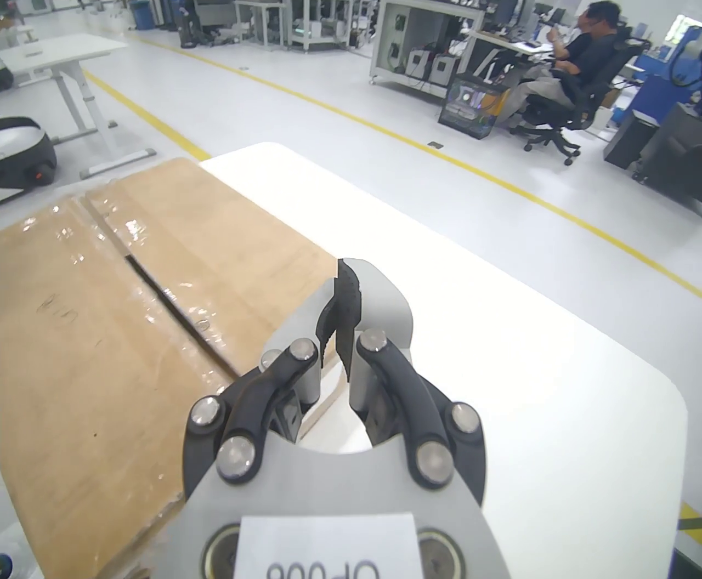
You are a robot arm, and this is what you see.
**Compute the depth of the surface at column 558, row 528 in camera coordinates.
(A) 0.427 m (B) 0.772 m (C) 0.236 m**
C

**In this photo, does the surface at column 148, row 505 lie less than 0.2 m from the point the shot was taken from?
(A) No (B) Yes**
B

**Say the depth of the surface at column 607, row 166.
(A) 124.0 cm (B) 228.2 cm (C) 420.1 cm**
B

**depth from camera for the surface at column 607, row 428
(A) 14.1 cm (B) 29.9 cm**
B

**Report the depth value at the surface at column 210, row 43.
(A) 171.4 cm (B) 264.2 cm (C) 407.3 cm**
C

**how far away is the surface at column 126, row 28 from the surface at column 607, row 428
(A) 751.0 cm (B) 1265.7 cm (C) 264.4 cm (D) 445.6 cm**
A

